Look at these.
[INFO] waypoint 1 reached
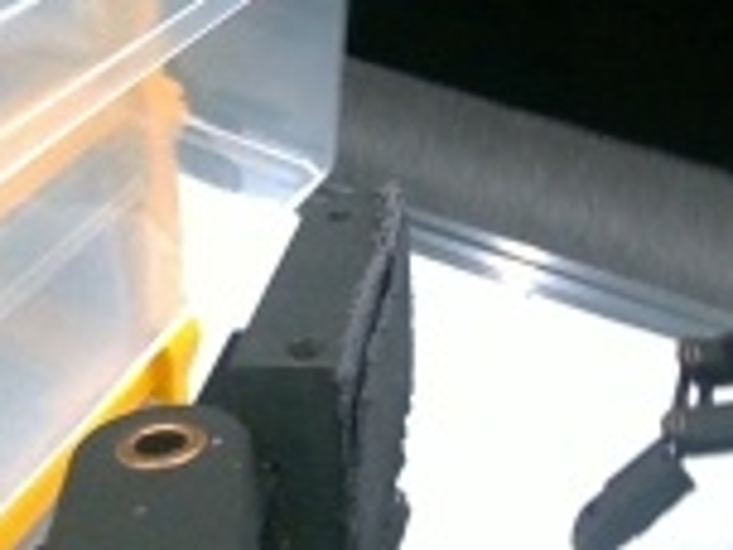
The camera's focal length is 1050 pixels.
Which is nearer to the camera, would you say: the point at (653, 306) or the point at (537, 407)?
The point at (537, 407) is in front.
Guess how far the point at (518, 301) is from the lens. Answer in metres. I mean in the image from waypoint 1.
The point at (518, 301) sits about 0.51 m away.
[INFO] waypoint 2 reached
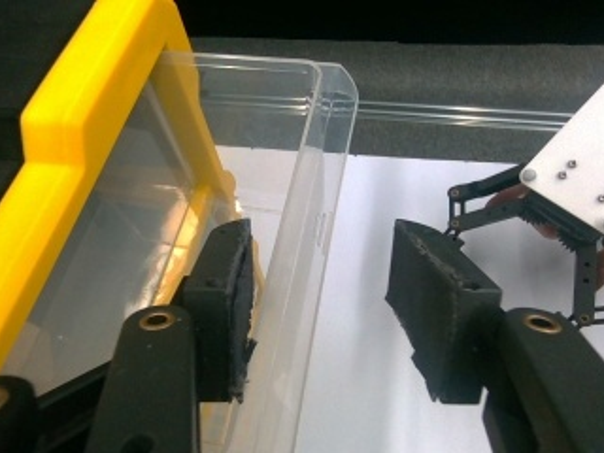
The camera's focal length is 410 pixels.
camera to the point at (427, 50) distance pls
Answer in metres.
Depth: 1.45 m.
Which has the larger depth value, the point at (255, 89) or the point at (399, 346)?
That's the point at (399, 346).
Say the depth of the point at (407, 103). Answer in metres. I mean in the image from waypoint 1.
Close to 1.51 m.
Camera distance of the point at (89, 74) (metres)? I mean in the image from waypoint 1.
The camera is 0.13 m from the point at (89, 74).
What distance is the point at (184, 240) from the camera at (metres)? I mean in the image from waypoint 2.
It's roughly 0.20 m from the lens.
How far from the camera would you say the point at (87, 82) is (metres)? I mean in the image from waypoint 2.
About 0.11 m.
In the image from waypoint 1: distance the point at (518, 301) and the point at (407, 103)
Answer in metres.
About 1.04 m apart.
